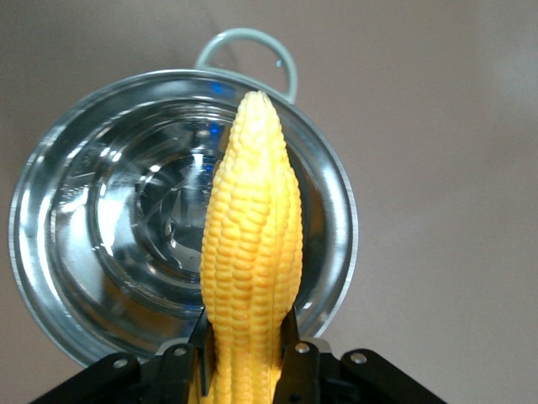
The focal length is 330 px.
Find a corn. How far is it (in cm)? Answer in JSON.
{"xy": [250, 268], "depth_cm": 12.7}
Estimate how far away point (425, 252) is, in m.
0.412
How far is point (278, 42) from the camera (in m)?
0.341
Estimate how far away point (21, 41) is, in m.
0.308
